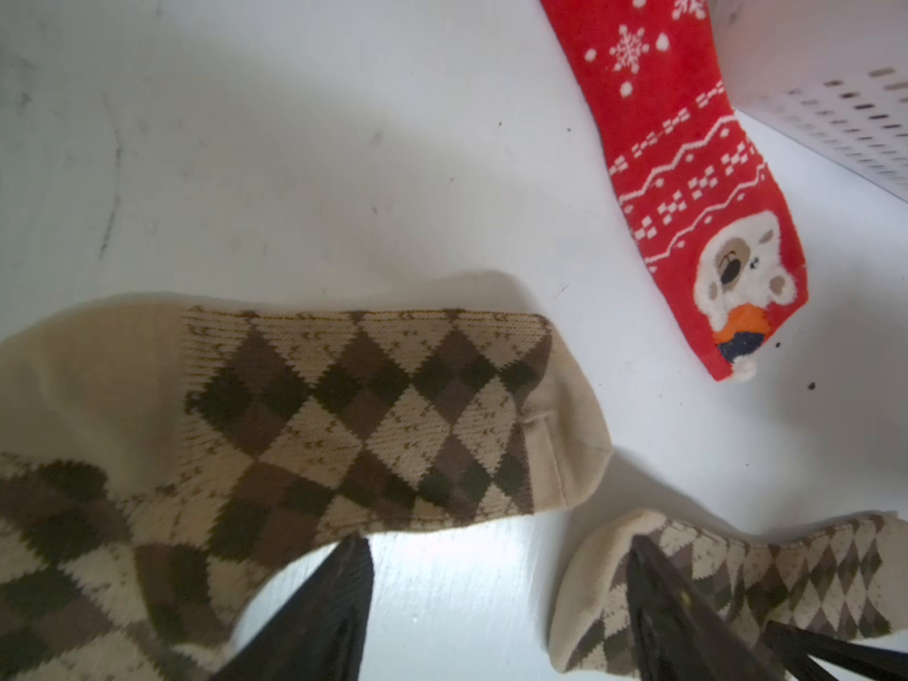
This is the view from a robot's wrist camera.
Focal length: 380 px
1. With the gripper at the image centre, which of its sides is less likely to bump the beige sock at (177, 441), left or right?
right
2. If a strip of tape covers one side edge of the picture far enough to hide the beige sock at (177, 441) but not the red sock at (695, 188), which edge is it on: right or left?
left
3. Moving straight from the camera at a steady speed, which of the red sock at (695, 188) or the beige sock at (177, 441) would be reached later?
the red sock
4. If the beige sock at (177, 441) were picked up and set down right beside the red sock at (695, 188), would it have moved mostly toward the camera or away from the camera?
away from the camera
